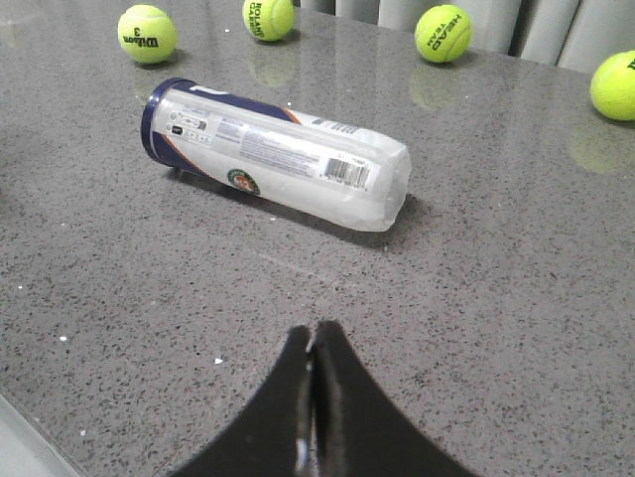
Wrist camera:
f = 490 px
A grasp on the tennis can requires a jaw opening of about 7.0 cm.
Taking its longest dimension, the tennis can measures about 22.4 cm.
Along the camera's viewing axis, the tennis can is 36.1 cm out.
